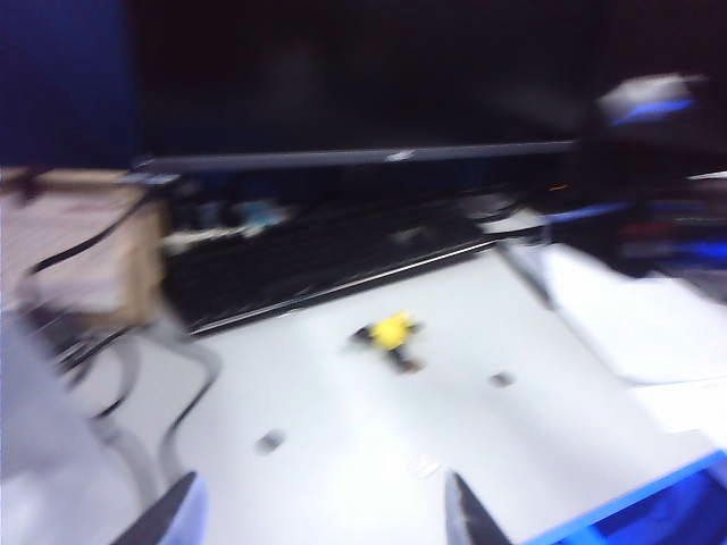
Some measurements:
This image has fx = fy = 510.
Let me check the distance from the doll at (391, 330) to the spot at pixel (335, 434). Round it. Answer: 0.13 meters
From where this photo was taken, how far away is the doll at (391, 330)? Round it. Answer: 0.54 meters
For my depth test, please say which of the spot at pixel (536, 425) and the spot at pixel (632, 328) is the farther object. Answer: the spot at pixel (632, 328)
What depth does the camera see the spot at pixel (335, 434) at? Round it. Answer: 0.45 meters
From the camera, how far is the spot at pixel (82, 512)? Round it. Answer: 0.35 meters
Answer this for the image: the spot at pixel (106, 266) closer to the camera than the spot at pixel (692, 248)? Answer: no
What's the depth of the spot at pixel (106, 387) in this frame? Round it. Answer: 0.47 meters
What's the distance between the spot at pixel (536, 425) and the spot at pixel (692, 248)? Round it. Answer: 0.23 meters
